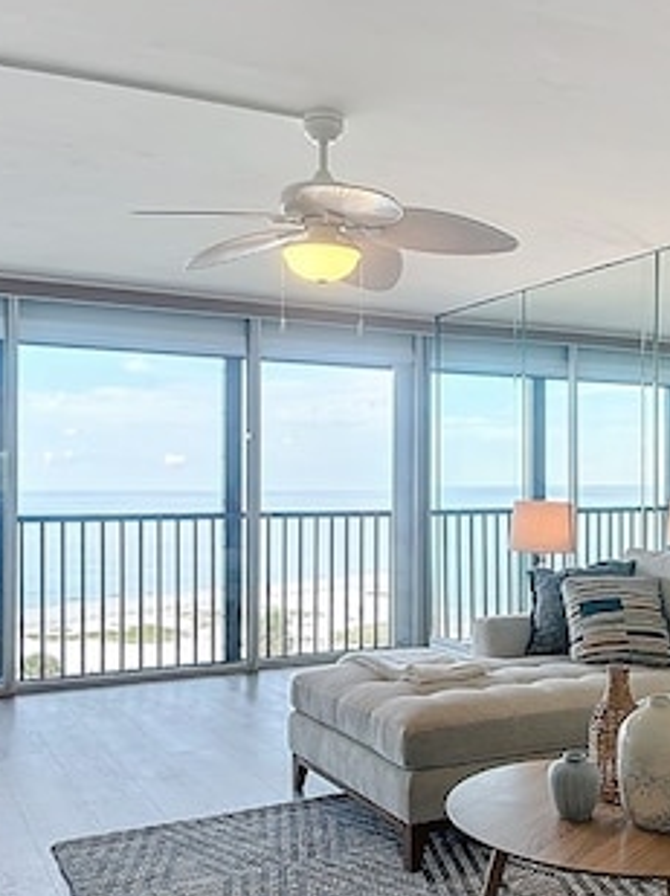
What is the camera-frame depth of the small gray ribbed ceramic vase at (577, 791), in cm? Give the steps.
Edges: (574, 749), (574, 824)
True size across the view ≈ 16.8 cm
Size in the image = 824 − 749 = 75 px
Focal length ≈ 990 px
Distance from the camera = focal length × true size / size in the image = 990 × 16.8 / 75 = 221.8 cm
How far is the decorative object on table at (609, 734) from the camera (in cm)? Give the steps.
Edges: (624, 665), (602, 800)
True size across the view ≈ 33.2 cm
Size in the image = √((624 − 602)² + (800 − 665)²) = 137 px
Distance from the camera = focal length × true size / size in the image = 990 × 33.2 / 137 = 239.9 cm
